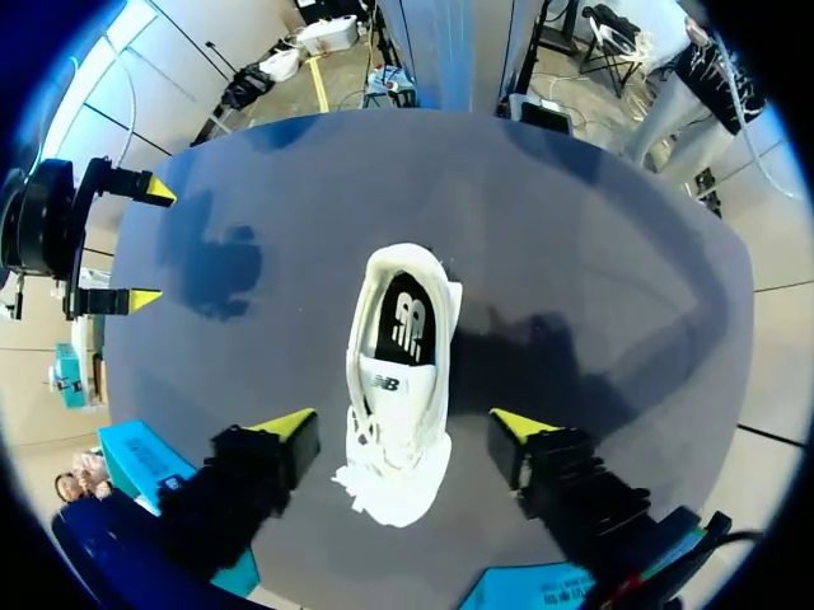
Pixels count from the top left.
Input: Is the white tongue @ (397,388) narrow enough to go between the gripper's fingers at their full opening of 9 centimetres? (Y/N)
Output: Y
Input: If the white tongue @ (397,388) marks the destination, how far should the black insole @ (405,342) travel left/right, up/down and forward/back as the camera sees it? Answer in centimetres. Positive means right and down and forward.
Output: (-1, 2, -6)
